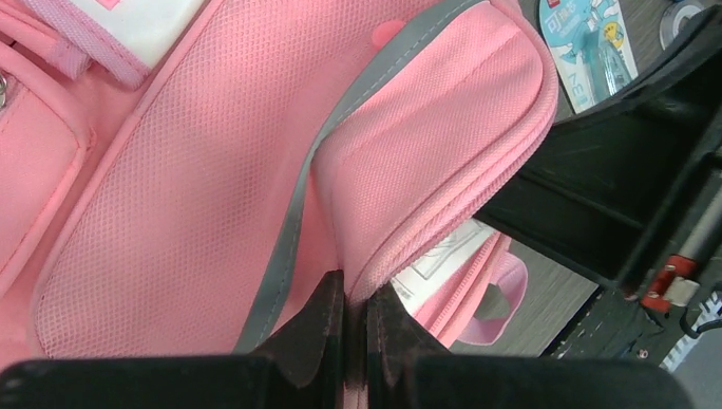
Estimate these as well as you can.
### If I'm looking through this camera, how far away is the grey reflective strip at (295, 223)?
0.166m

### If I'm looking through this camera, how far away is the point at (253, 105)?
0.186m

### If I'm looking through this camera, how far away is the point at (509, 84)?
0.145m

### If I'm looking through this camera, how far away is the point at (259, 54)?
0.184m

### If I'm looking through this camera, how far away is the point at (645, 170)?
0.160m

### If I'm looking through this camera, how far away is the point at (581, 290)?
0.403m

